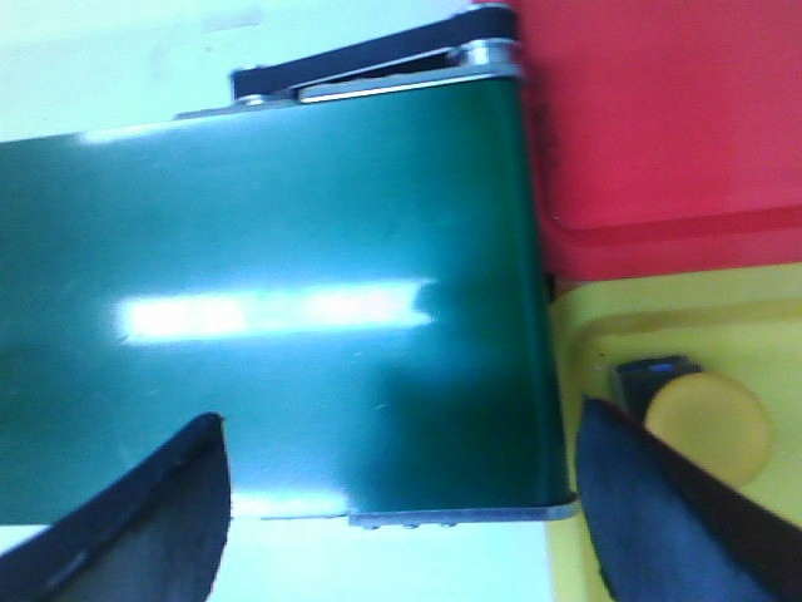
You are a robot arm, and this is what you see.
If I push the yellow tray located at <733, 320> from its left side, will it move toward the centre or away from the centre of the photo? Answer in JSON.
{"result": "away from the centre"}
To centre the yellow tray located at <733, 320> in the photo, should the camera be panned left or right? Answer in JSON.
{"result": "right"}
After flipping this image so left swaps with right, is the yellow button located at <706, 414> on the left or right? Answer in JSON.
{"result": "left"}
